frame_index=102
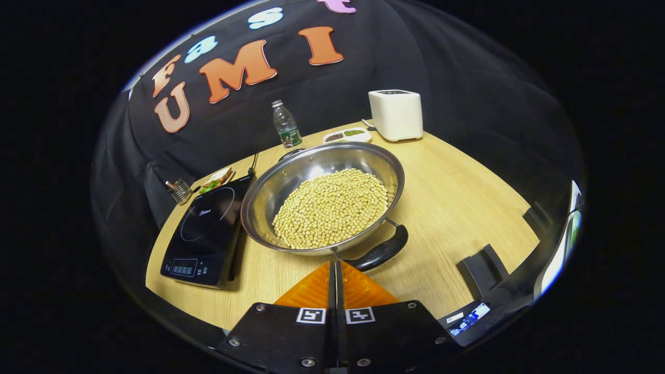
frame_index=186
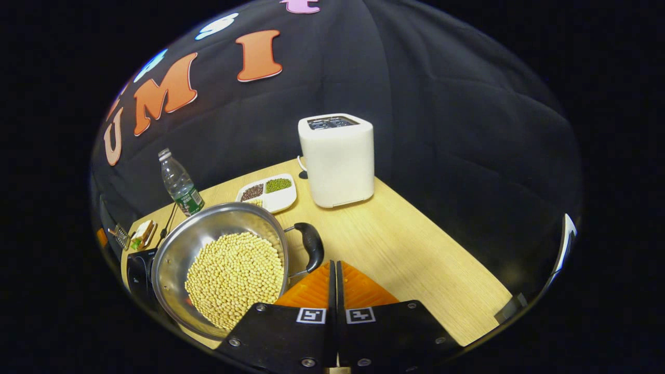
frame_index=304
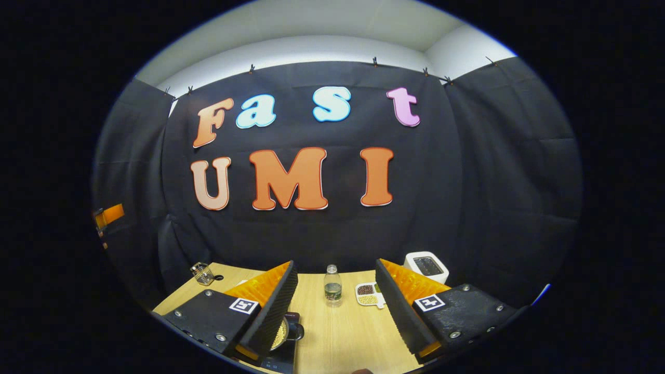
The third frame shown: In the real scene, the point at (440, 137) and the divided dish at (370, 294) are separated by 965 millimetres, point to point.
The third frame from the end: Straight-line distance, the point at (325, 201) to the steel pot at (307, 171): 95 millimetres.
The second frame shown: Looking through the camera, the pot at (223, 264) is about 187 millimetres away.
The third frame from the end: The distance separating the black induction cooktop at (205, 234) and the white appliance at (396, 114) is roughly 556 millimetres.
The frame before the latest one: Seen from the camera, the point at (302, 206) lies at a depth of 333 millimetres.
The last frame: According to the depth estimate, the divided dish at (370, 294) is 516 millimetres from the camera.
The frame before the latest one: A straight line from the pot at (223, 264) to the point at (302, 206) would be 200 millimetres long.
